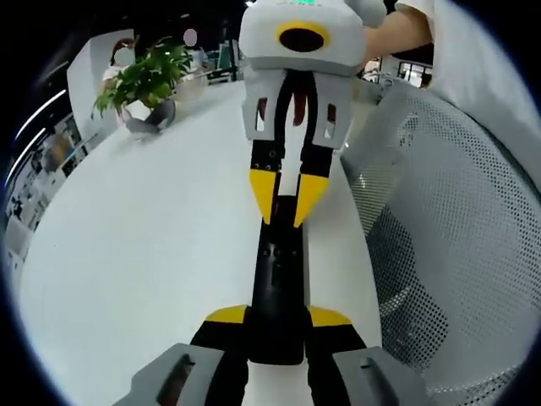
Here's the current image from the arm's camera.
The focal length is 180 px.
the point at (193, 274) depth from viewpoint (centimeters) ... 14
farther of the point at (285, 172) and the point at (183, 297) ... point at (285, 172)
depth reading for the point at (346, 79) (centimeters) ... 9
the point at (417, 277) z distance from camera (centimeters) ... 14
